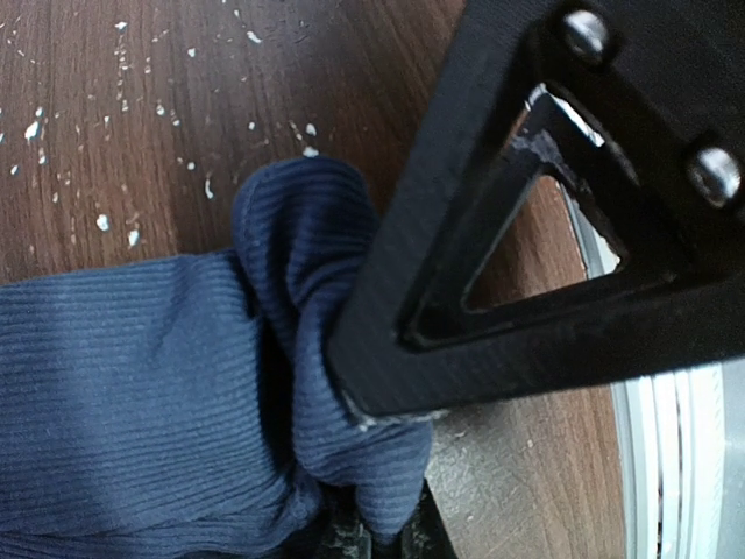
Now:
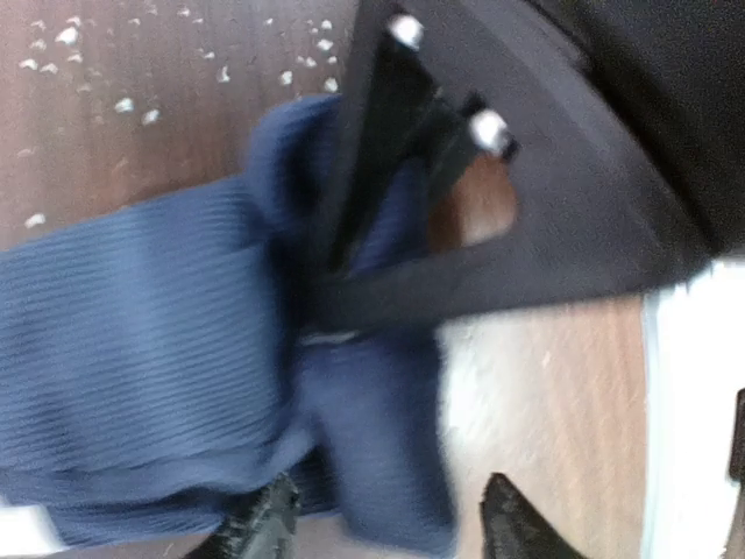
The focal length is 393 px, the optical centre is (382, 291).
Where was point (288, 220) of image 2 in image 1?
moved
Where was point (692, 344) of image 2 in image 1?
[656, 396]
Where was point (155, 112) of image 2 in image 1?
[138, 233]
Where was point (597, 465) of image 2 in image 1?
[581, 520]
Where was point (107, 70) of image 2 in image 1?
[79, 178]
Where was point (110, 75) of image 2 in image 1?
[82, 184]
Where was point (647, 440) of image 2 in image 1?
[623, 489]
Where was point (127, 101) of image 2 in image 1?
[105, 218]
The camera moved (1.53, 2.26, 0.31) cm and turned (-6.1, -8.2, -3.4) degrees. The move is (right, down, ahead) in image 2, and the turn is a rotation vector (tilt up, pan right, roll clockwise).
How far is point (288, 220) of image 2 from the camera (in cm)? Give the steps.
In image 1: it moved, so can't triangulate
Depth ≈ 8.6 cm
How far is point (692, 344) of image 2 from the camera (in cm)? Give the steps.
In image 1: (656, 396)
Lens distortion: too large to triangulate
Depth ≈ 15.4 cm
